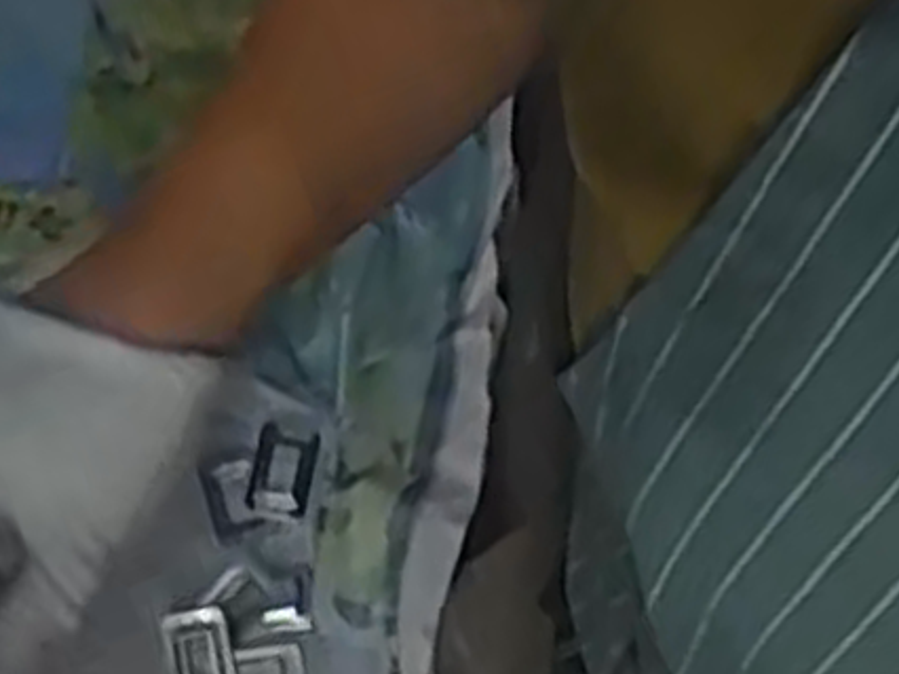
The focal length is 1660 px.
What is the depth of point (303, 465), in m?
0.707
